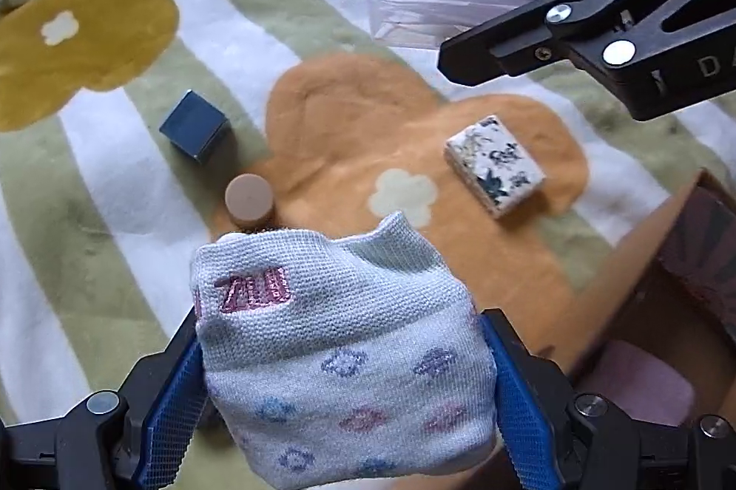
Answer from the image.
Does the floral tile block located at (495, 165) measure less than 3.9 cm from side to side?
Nope
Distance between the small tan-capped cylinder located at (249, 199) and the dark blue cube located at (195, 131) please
~6.3 cm
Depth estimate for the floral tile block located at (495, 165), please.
~29.8 cm
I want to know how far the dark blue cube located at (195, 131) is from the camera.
~31.1 cm
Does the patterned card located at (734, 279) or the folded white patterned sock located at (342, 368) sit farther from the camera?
The patterned card
